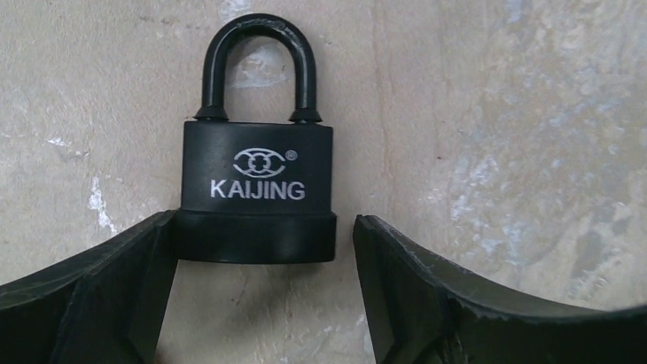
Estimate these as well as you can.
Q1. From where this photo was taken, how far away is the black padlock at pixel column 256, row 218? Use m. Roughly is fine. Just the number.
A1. 0.13

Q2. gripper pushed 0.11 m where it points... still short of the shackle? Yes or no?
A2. no

